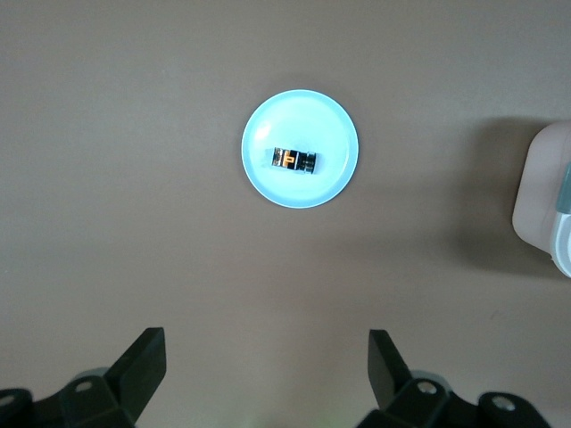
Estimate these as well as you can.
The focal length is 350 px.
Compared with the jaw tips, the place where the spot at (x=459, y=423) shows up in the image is lower.
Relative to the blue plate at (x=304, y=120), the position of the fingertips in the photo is lower.
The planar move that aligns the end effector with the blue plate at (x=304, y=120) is 3.6 cm to the right and 18.3 cm up.
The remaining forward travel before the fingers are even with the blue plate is 40.7 cm.
